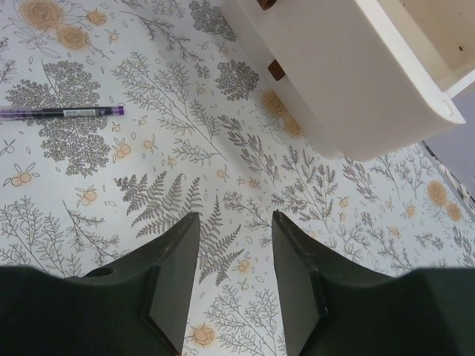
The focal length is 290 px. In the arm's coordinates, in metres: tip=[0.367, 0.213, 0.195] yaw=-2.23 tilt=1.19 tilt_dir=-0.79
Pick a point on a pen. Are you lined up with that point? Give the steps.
Pen: at (12, 114)
Spot straight below the gripper: (183, 244)
Gap right in the picture ≈ -0.175 m
Gap up in the picture ≈ 0.116 m
Picture right, in the arm's axes = (cos(yaw), sin(yaw)) = (cos(-2.23), sin(-2.23)) = (-0.612, -0.790)
Picture up, in the arm's axes = (-sin(yaw), cos(yaw)) = (0.790, -0.612)
Move = gap right * picture right + gap up * picture up = -0.175 * (-0.612, -0.790) + 0.116 * (0.790, -0.612) = (0.199, 0.067) m
New position = tip + move = (0.367, 0.213) + (0.199, 0.067) = (0.566, 0.280) m
Length of the move = sqrt(0.199^2 + 0.067^2) = 0.210 m
Lined up (within 0.02 m)? 0.210 >= 0.02, so no
